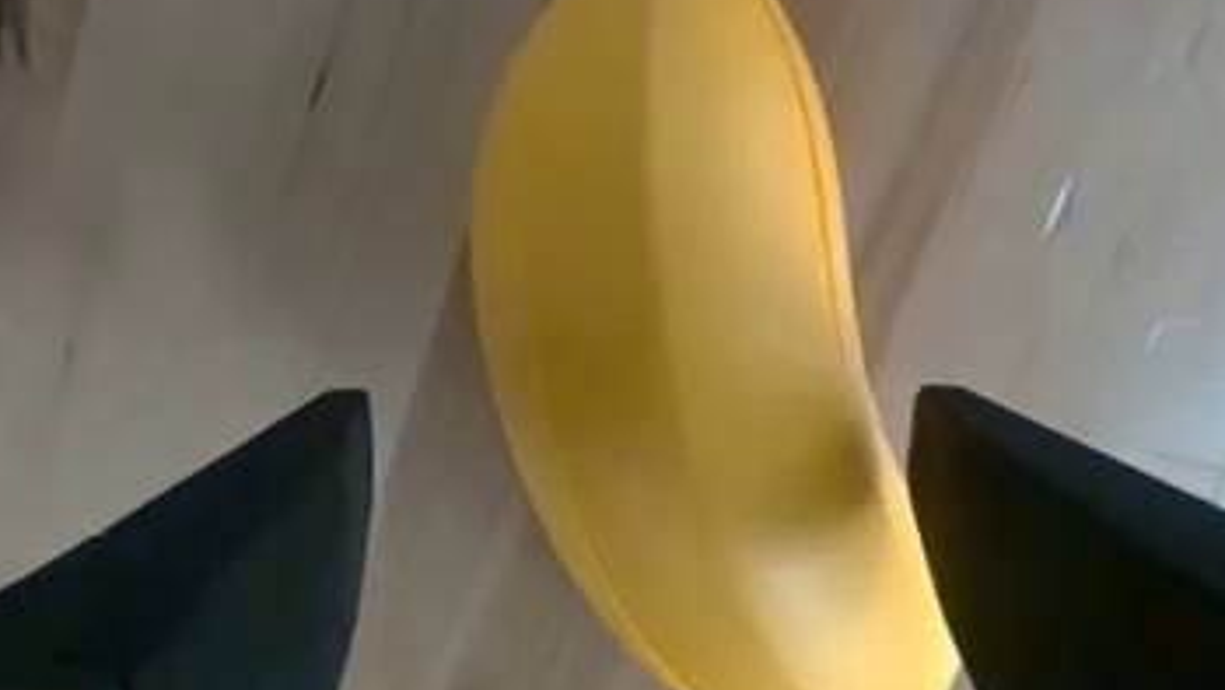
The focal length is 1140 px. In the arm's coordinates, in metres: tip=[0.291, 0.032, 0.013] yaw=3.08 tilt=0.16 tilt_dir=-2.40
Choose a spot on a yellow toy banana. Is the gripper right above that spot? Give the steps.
Yellow toy banana: pixel (687, 309)
Where the gripper would land: (651, 436)
Error right in the picture ≈ 0.002 m
Error up in the picture ≈ 0.014 m
Picture right, in the arm's axes = (cos(yaw), sin(yaw)) = (cos(3.08), sin(3.08)) = (-0.998, 0.062)
Picture up, in the arm's axes = (-sin(yaw), cos(yaw)) = (-0.062, -0.998)
Move = error right · picture right + error up · picture up = 0.002 · (-0.998, 0.062) + 0.014 · (-0.062, -0.998) = (-0.003, -0.014) m
Goal = tip + move = (0.291, 0.032) + (-0.003, -0.014) = (0.288, 0.018) m
Distance to move = √((-0.003)² + (-0.014)²) = 0.014 m
Lined up (within 0.02 m)? 0.014 < 0.02, so yes
